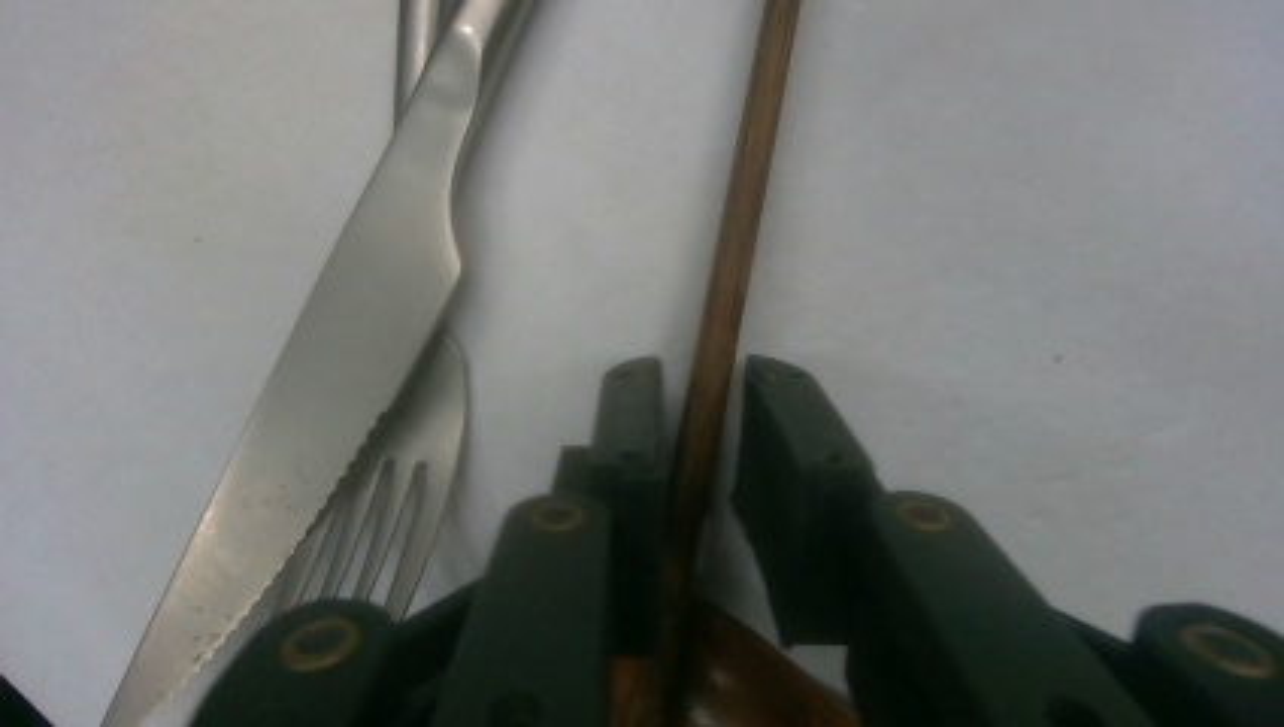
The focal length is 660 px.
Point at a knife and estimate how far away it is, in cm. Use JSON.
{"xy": [386, 283], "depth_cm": 10.9}
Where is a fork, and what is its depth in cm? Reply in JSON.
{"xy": [377, 522], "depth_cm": 11.0}
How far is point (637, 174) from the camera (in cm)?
11.4
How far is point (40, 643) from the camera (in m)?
0.12
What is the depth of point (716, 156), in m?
0.11
